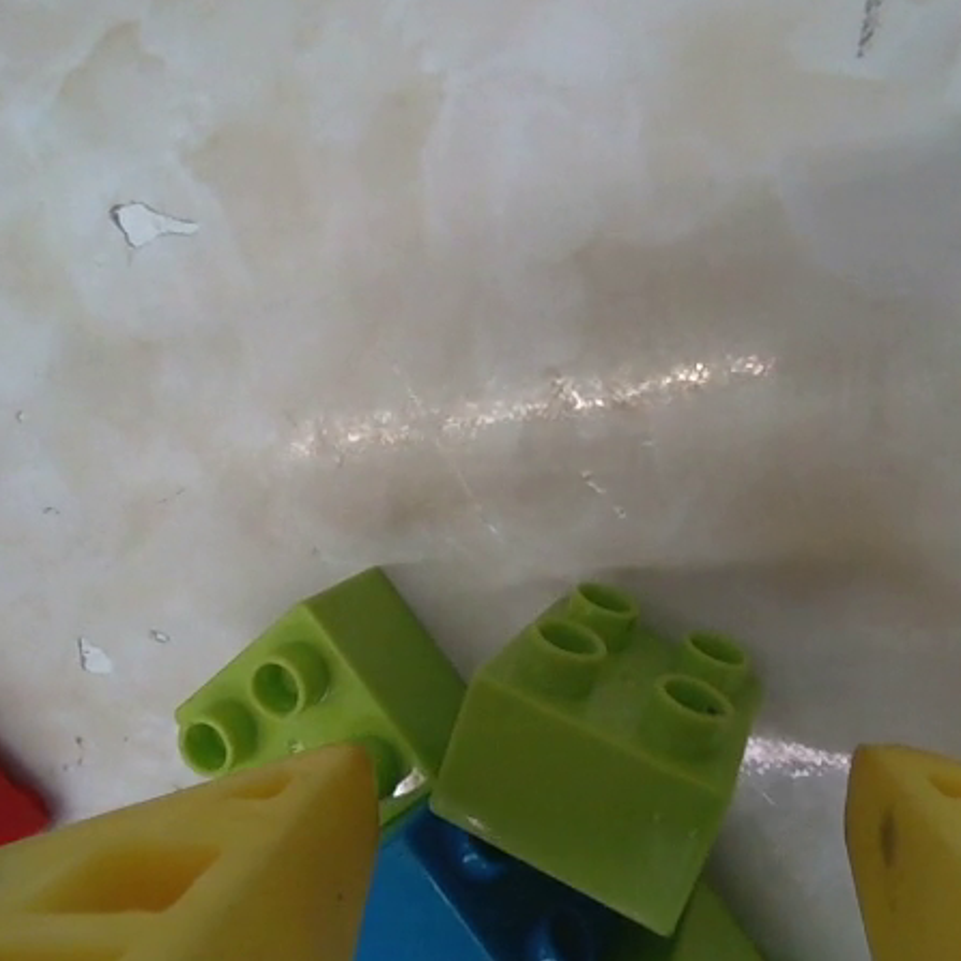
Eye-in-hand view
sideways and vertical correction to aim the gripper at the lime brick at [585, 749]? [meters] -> 0.003 metres to the left and 0.003 metres up
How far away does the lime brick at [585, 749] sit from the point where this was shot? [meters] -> approx. 0.094 metres
